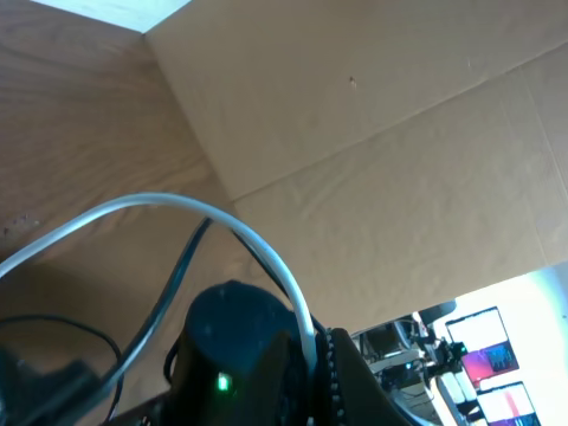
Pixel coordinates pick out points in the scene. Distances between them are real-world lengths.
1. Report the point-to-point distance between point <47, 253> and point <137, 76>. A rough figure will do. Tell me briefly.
They're about 44 centimeters apart.
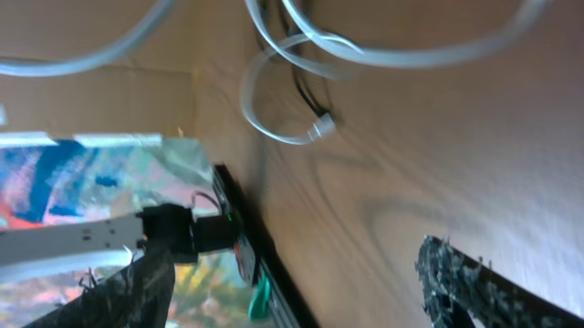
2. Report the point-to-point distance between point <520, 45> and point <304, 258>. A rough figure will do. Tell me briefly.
They're about 28 centimeters apart.
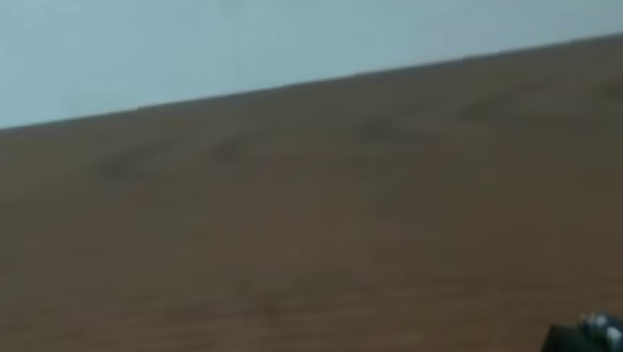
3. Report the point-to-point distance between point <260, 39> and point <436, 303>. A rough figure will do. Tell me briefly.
They're about 30 centimeters apart.
